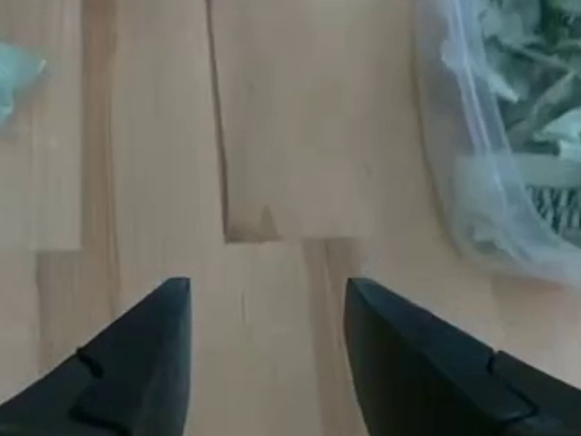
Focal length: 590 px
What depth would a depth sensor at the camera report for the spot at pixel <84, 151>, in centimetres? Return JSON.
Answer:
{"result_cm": 18.0}
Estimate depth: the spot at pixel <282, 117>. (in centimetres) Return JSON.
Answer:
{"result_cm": 20.2}
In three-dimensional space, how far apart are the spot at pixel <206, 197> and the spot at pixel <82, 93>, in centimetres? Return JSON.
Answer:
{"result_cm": 5.3}
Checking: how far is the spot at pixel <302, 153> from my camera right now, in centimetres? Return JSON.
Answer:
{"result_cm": 19.9}
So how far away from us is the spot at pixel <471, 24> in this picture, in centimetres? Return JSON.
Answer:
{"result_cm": 17.5}
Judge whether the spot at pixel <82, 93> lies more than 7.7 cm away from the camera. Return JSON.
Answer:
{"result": true}
